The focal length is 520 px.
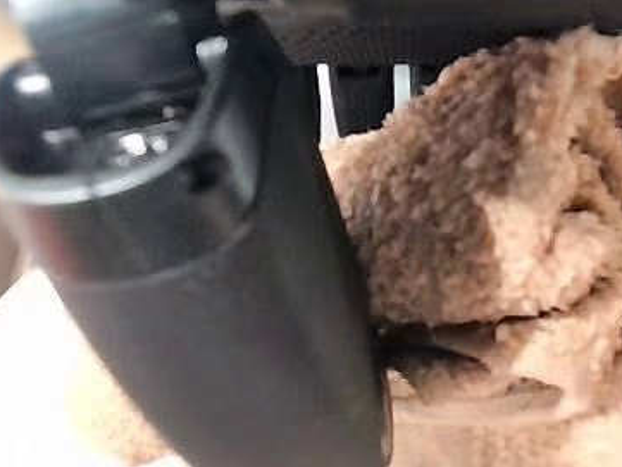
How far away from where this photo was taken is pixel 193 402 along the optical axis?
7.4cm

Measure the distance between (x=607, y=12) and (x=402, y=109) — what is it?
0.100 ft

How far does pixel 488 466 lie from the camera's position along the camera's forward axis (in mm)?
102

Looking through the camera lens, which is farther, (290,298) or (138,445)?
(138,445)

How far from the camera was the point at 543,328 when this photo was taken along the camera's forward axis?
0.234 ft

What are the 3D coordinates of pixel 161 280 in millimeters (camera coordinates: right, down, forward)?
(-16, 5, 61)

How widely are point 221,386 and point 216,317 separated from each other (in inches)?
0.50

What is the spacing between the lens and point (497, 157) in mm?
66

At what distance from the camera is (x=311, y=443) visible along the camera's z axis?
0.266 feet

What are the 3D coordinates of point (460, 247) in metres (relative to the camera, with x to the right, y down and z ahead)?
(0.021, 0.002, 0.069)

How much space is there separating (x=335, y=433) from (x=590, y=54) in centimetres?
6.5

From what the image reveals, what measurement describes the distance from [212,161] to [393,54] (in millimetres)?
32

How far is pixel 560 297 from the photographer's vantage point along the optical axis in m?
0.068

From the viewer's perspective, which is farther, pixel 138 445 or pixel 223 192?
pixel 138 445

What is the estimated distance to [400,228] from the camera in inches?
2.92

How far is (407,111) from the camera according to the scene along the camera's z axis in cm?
7.5
